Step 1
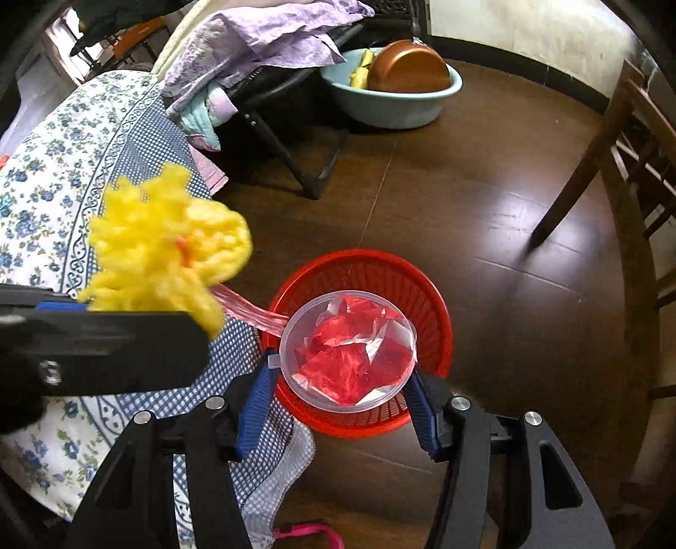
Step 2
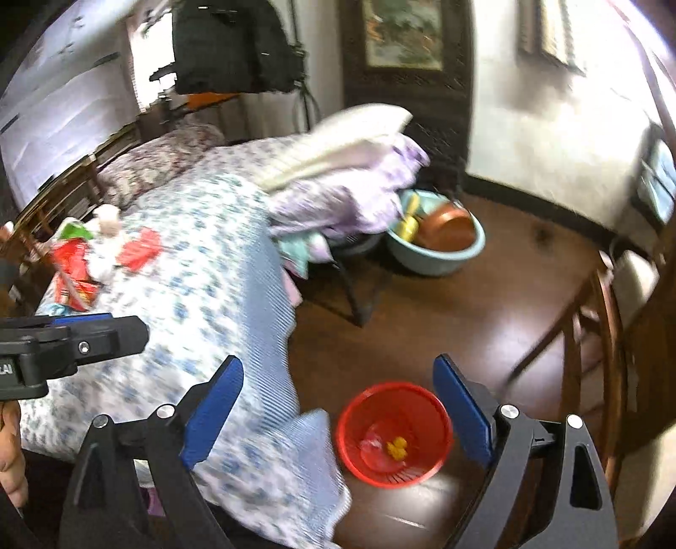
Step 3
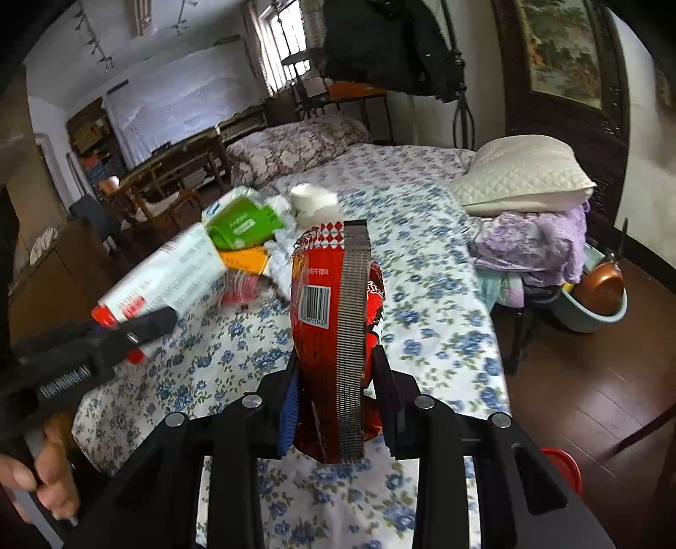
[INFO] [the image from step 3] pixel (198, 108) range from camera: 2.289 m.
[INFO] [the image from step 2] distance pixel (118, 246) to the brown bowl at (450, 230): 0.850 m.
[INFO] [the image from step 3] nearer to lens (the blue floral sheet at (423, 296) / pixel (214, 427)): Pixel (214, 427).
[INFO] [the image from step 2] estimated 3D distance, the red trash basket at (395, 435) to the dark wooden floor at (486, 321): 0.465 m.
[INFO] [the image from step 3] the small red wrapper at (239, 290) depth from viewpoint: 0.253 m.
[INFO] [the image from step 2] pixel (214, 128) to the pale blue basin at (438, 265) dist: 1.583 m.
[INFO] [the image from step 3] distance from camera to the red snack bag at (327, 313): 0.085 m.
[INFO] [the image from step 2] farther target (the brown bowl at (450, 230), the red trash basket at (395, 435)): The brown bowl.
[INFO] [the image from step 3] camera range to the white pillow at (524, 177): 0.385 m.
